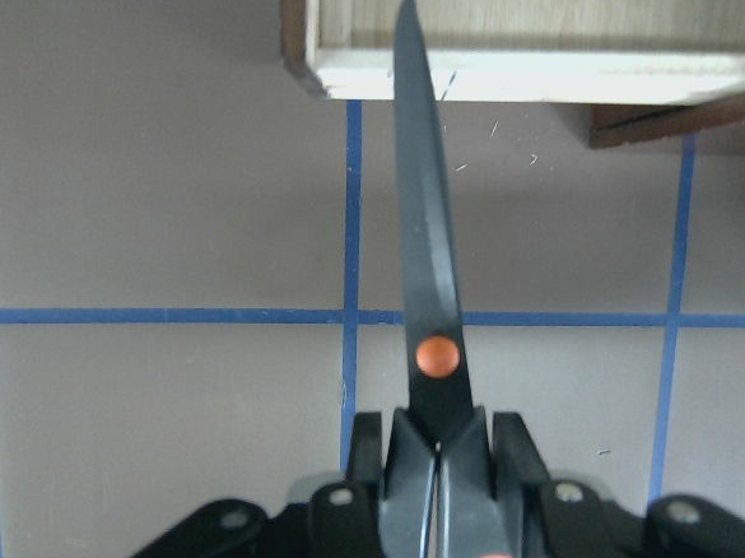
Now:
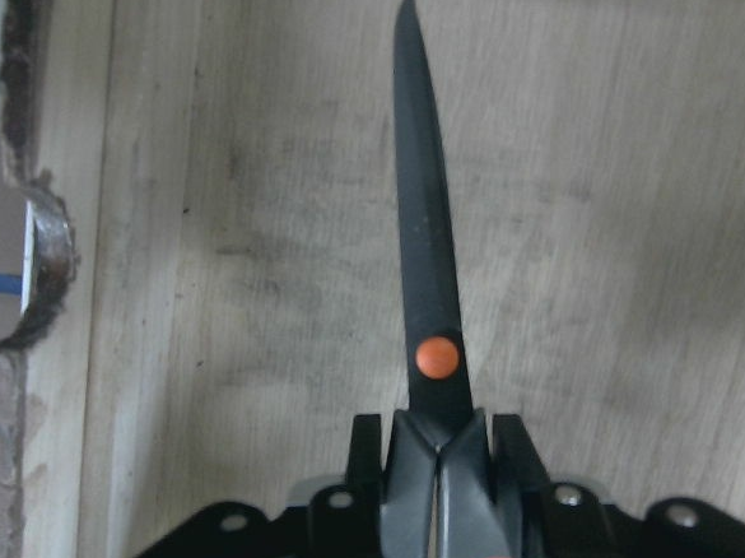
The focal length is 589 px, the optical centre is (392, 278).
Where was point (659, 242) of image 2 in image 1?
out of view
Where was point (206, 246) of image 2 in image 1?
out of view
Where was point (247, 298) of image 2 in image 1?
out of view
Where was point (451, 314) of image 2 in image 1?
moved
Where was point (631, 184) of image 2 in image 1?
out of view
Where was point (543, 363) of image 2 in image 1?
out of view
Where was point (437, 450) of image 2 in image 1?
moved
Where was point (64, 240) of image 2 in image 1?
out of view
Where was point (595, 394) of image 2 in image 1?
out of view
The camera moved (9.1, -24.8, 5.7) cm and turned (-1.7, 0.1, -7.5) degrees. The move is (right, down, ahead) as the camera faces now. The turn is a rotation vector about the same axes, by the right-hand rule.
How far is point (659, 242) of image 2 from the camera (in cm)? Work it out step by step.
Match in image 1: out of view, so can't triangulate
Depth: about 19.6 cm
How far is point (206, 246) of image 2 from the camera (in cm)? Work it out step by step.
Match in image 1: out of view, so can't triangulate
Depth: about 19.4 cm
